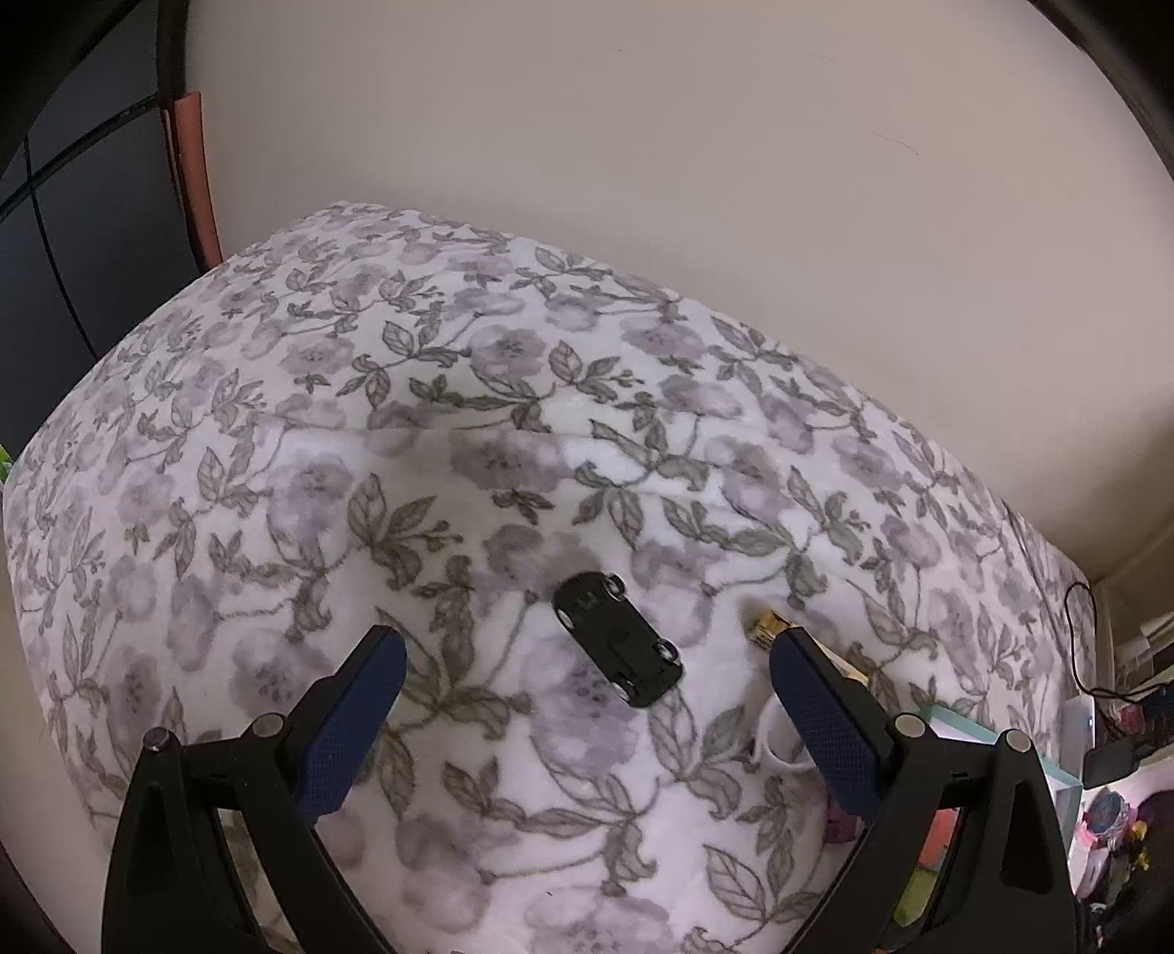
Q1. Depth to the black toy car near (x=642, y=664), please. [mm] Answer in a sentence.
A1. Looking through the camera, the black toy car near (x=642, y=664) is about 202 mm away.

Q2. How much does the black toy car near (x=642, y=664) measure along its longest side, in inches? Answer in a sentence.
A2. The true length of the black toy car near (x=642, y=664), not its pixel size, is 2.9 in.

